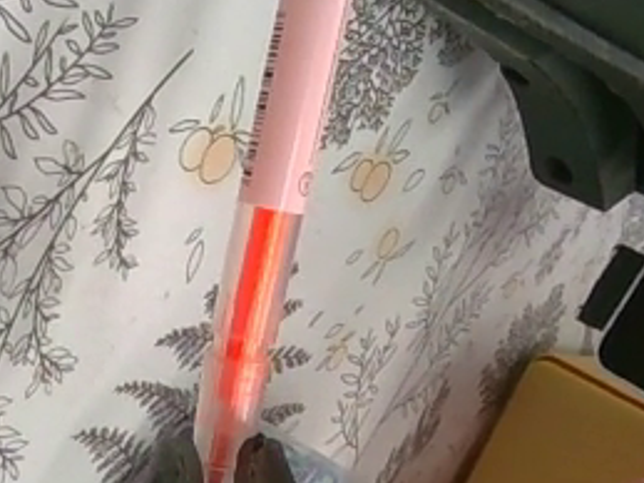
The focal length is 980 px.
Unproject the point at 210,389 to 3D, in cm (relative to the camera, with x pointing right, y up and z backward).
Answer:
(-1.6, -2.1, -14.0)

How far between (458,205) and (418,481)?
0.413 ft

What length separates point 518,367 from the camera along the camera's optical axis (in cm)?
38.9

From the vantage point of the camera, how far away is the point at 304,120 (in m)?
0.130

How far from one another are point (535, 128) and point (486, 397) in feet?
0.570

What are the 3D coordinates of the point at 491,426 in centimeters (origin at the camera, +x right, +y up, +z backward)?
(6.8, -7.5, -39.6)

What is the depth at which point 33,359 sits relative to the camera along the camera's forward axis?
0.174 m

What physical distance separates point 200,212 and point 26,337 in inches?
1.72

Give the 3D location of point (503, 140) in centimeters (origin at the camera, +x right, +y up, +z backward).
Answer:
(5.1, 2.8, -28.8)

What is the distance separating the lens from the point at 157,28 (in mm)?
165

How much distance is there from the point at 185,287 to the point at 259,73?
0.045 m

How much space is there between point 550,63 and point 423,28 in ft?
0.144

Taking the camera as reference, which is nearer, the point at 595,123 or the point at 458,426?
the point at 595,123

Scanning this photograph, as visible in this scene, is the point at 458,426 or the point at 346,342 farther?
the point at 458,426

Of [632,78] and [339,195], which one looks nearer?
[632,78]

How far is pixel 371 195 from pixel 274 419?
6.3 cm

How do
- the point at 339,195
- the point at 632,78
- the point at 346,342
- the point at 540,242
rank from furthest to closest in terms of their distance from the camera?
the point at 540,242, the point at 346,342, the point at 339,195, the point at 632,78

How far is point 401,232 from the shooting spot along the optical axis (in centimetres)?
26.3

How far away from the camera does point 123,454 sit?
20.8 centimetres

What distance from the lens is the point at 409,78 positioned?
0.233 meters

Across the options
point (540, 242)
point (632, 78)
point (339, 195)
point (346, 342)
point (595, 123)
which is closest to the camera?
point (632, 78)

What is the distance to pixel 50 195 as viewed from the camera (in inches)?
6.36

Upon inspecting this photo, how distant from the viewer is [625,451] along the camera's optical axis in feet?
1.165
